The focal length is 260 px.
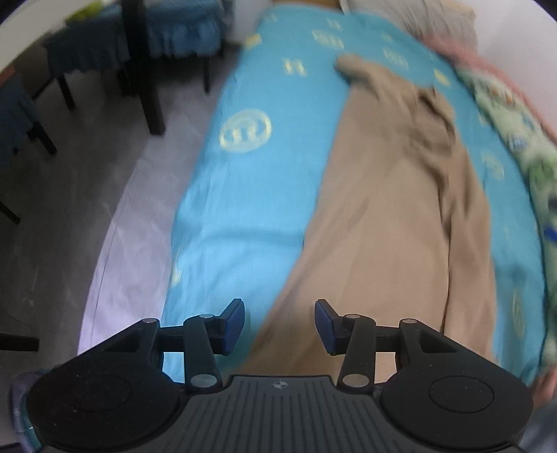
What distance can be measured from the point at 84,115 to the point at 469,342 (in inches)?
53.86

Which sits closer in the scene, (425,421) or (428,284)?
(425,421)

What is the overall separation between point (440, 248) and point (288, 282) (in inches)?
7.65

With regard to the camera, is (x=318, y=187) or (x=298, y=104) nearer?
(x=318, y=187)

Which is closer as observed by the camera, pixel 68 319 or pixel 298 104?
pixel 298 104

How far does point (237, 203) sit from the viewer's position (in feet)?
0.91

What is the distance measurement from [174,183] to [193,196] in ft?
1.62

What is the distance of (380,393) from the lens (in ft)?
0.18

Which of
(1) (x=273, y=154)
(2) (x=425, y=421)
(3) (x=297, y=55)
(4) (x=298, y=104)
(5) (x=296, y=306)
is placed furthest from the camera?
(3) (x=297, y=55)

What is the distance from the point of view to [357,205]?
0.28m

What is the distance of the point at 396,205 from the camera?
0.950 ft

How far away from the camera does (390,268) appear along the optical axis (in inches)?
10.04

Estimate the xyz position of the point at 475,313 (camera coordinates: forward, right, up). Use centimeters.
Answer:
(24.6, 24.1, -8.8)

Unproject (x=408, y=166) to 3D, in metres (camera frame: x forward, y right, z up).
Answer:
(0.321, 0.178, 0.107)

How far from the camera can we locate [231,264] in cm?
24.9

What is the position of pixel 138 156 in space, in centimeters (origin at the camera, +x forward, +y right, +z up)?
(73.4, -47.7, 28.9)

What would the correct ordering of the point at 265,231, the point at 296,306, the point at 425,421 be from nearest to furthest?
the point at 425,421, the point at 296,306, the point at 265,231

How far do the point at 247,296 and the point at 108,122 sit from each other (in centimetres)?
98.7

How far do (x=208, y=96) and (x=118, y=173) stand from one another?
0.47 m

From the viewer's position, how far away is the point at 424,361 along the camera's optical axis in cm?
6.2

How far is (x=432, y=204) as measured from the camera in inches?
11.88

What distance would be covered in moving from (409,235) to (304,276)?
13.6 centimetres

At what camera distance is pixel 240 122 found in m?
0.33
